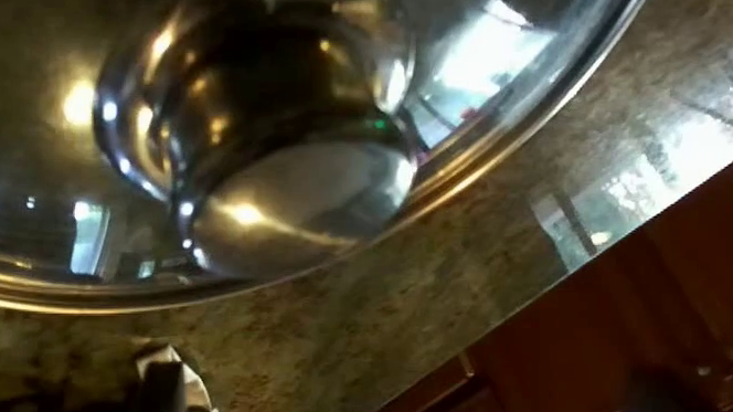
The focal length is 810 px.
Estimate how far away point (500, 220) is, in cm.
28.2
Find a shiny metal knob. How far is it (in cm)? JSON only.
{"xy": [252, 93], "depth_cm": 13.3}
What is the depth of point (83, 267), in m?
0.23
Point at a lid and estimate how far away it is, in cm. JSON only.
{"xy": [192, 120], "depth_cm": 13.6}
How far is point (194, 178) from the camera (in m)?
0.13
